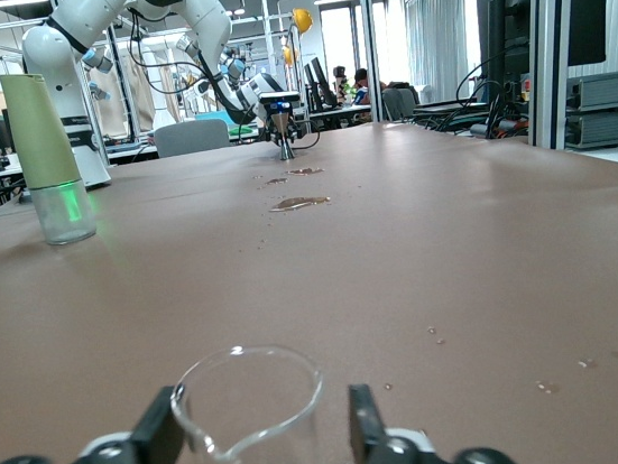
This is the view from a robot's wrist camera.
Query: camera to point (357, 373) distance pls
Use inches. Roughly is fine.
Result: Depth: 9 in.
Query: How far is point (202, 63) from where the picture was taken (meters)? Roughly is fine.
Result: 1.21 m from the camera.
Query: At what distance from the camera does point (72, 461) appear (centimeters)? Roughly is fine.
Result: Approximately 20 cm.
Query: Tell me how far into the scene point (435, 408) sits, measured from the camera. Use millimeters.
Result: The depth is 205 mm.
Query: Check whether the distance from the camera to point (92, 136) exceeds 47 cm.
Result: Yes
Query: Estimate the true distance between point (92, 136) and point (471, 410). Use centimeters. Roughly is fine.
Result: Somewhere around 119 cm.
